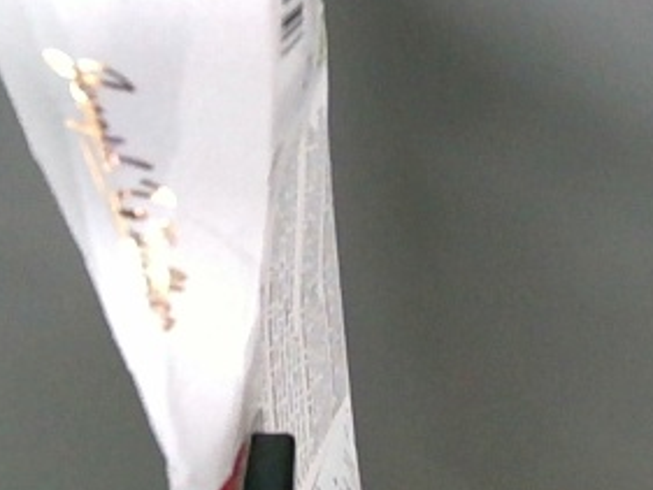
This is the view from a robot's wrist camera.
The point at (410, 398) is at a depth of 43.2 centimetres.
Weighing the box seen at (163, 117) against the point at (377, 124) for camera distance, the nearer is the box seen at (163, 117).
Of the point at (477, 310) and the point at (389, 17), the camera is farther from the point at (477, 310).
